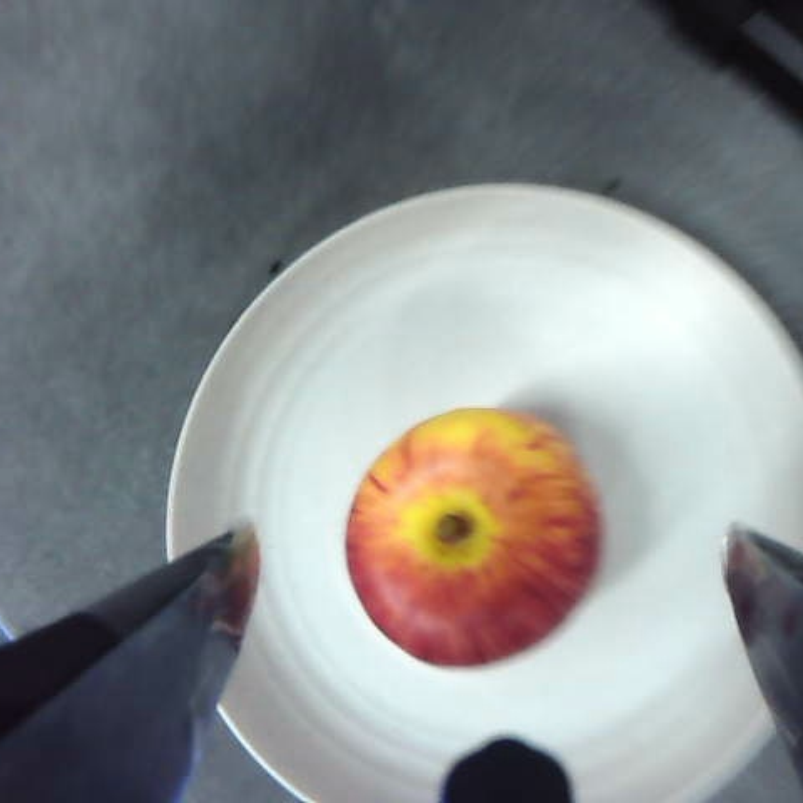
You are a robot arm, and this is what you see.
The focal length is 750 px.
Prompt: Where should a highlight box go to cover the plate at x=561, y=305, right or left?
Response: right

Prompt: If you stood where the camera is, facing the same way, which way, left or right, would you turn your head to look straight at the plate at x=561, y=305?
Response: right

